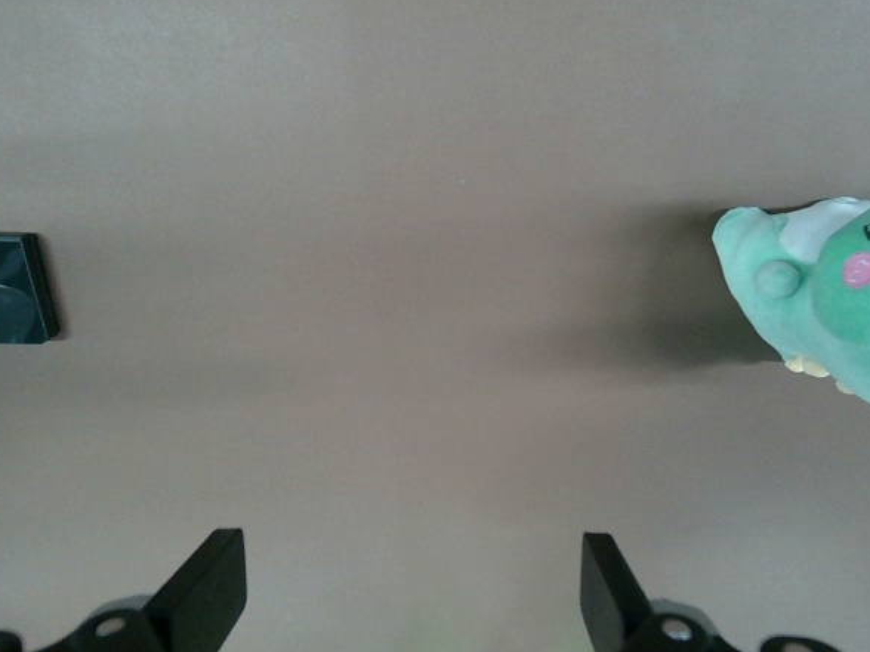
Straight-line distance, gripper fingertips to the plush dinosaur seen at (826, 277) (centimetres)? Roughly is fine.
That's about 26 centimetres.
